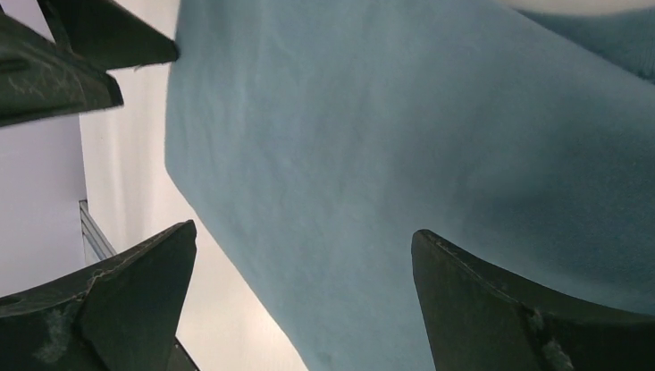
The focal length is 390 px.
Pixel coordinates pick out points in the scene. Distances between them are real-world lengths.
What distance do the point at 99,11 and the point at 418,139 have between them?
214 mm

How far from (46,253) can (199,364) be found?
0.53 m

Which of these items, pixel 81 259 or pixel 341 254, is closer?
pixel 341 254

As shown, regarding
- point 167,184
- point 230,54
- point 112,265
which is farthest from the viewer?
point 167,184

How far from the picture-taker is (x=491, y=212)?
168 mm

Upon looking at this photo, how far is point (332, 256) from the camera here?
0.803 feet

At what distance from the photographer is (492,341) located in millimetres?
85

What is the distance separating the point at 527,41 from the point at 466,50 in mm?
24

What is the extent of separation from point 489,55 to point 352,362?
196 mm

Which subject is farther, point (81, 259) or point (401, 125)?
point (81, 259)

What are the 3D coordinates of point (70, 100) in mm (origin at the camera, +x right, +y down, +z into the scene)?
(-117, -39, 169)

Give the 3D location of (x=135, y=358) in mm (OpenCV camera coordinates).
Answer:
(-49, 44, 95)

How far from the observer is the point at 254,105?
27.6 cm

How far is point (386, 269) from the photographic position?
8.57 inches

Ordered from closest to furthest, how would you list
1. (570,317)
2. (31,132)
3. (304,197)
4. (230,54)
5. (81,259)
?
1. (570,317)
2. (304,197)
3. (230,54)
4. (31,132)
5. (81,259)

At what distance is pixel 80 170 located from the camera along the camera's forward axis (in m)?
0.74

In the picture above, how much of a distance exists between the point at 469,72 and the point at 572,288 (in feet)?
0.30

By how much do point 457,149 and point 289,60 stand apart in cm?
12.5

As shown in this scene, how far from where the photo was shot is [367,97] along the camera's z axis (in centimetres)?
20.7

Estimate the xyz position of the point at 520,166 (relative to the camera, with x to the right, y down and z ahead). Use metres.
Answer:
(0.076, -0.007, 0.156)

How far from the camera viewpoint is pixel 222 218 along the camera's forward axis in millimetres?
338

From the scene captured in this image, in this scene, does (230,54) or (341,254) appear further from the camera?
(230,54)

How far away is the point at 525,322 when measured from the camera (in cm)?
7.3
